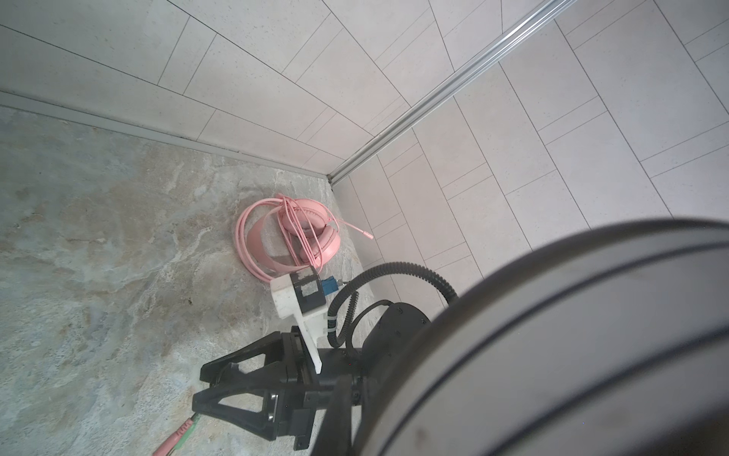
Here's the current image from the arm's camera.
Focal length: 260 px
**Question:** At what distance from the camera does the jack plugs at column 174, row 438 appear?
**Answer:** Estimated at 295mm.

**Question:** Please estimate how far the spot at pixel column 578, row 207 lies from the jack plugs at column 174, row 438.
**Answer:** The distance is about 841mm.

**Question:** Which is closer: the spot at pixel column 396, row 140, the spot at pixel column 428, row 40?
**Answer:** The spot at pixel column 428, row 40 is nearer.

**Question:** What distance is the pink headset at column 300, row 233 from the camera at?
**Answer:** The camera is 540mm from the pink headset at column 300, row 233.

